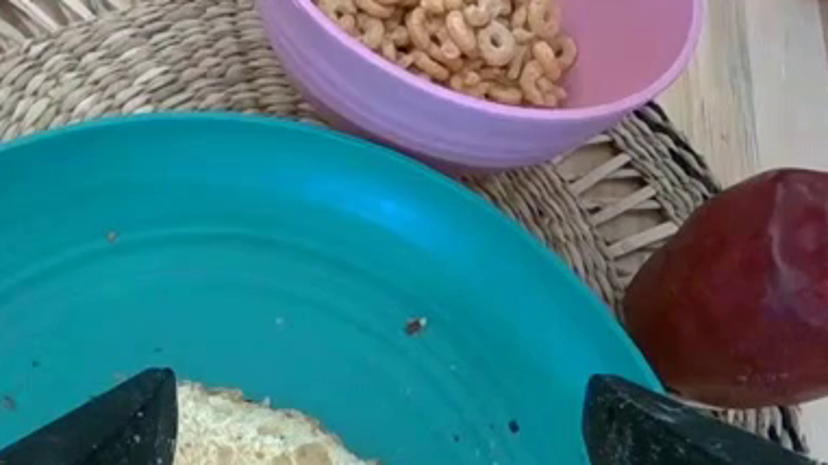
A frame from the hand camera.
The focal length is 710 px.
### In a vertically flipped version of this photo, is the teal plate located at (x=227, y=246) on the left or right?
left

### The teal plate located at (x=227, y=246) should sit in the middle of the final image. Trimming is not allowed, only adding canvas: which side, right or left?
left

